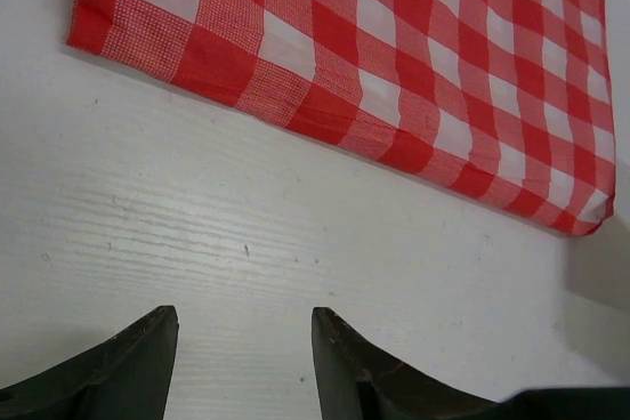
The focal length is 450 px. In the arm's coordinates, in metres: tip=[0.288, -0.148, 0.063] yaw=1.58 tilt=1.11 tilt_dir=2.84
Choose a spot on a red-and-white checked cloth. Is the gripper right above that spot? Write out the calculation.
Red-and-white checked cloth: at (471, 89)
Going straight down, the gripper lands at: (184, 319)
Gap right in the picture ≈ 0.198 m
Gap up in the picture ≈ 0.159 m
Picture right, in the arm's axes = (cos(yaw), sin(yaw)) = (cos(1.58), sin(1.58)) = (-0.009, 1.000)
Picture up, in the arm's axes = (-sin(yaw), cos(yaw)) = (-1.000, -0.009)
Move = gap right × picture right + gap up × picture up = 0.198 × (-0.009, 1.000) + 0.159 × (-1.000, -0.009) = (-0.161, 0.197) m
Target = tip + move = (0.288, -0.148) + (-0.161, 0.197) = (0.127, 0.049) m
Distance to move = √((-0.161)² + 0.197²) = 0.254 m
Lined up (within 0.02 m)? 0.254 ≥ 0.02, so no
